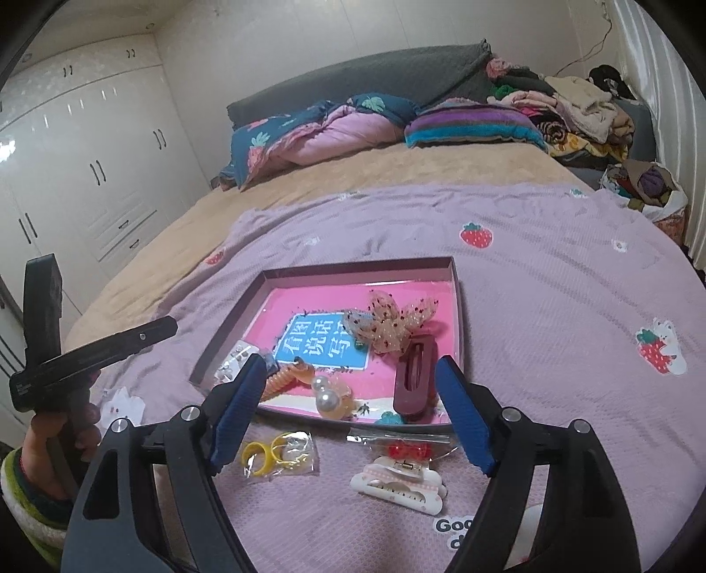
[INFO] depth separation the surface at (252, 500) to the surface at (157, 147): 65.2 in.
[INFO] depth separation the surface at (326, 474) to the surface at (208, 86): 62.3 in.
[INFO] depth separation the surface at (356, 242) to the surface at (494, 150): 12.6 in.
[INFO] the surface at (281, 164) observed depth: 49.5 in.
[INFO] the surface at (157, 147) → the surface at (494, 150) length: 108.3 in.
